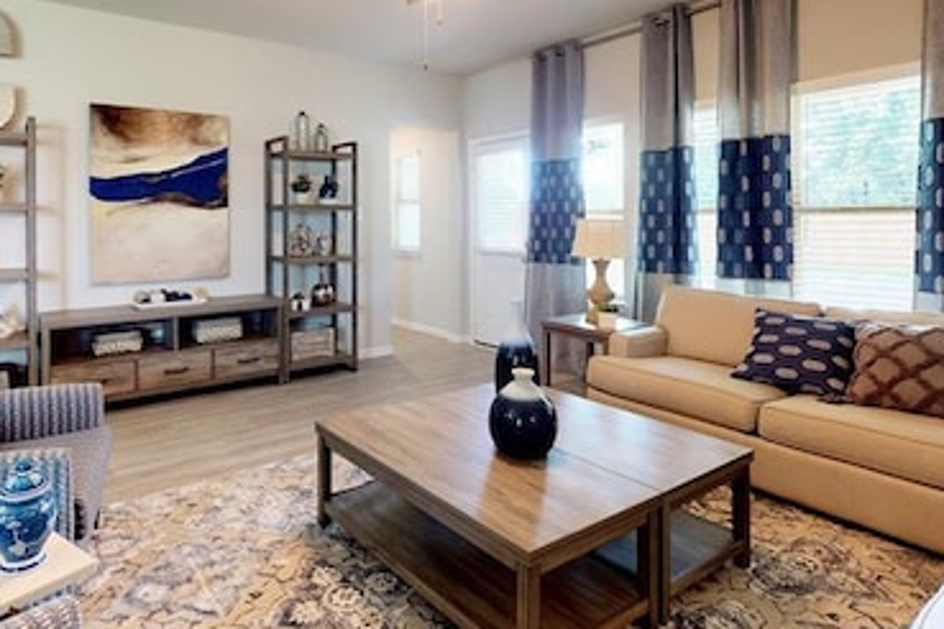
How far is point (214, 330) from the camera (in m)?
4.605
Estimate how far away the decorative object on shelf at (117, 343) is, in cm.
424.6
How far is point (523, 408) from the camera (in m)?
2.082
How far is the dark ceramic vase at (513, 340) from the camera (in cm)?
252.5
